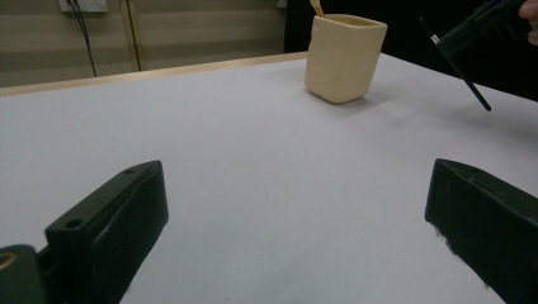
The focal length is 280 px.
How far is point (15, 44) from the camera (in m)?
1.087
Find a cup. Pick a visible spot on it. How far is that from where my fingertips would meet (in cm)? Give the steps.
Where the fingertips would meet: pixel (292, 170), depth ≈ 11.4 cm
Cup: pixel (348, 36), depth ≈ 34.9 cm
Ahead = object depth − fingertip depth = 34.9 − 11.4 = 23.5 cm
Right of the fingertips ≈ 9.1 cm
Down from the fingertips ≈ -15.6 cm
Distance = √(ahead² + right² + down²) = √(23.5² + 9.1² + (-15.6)²) = 29.6 cm
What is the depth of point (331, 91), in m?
0.396
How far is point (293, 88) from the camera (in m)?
0.449
